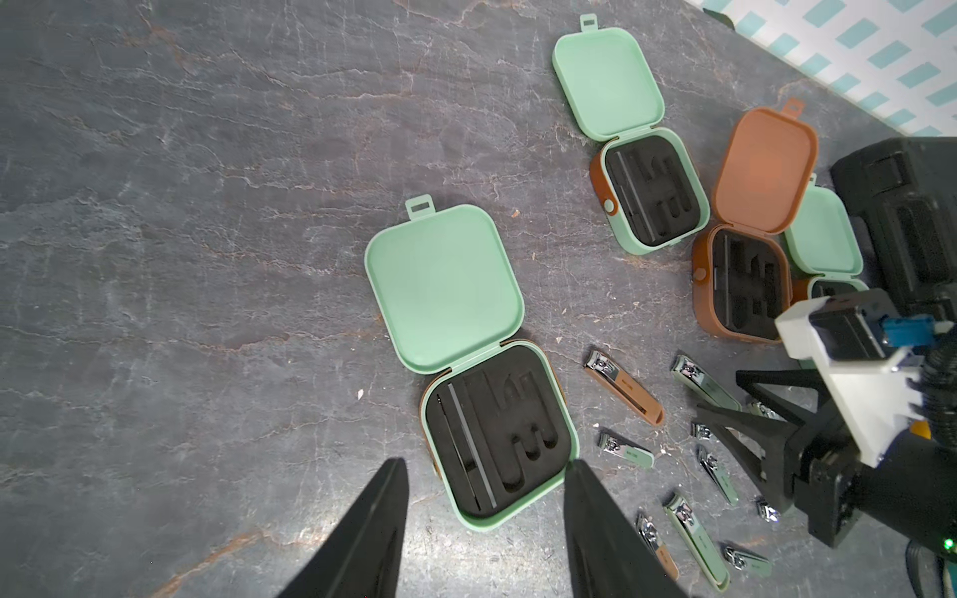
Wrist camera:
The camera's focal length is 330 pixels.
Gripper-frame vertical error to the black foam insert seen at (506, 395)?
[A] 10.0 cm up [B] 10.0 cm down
B
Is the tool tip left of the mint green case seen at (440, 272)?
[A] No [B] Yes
A
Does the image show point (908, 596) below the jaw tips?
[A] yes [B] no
A
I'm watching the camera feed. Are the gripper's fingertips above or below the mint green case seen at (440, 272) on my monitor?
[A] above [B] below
B
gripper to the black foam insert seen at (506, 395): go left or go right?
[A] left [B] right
B
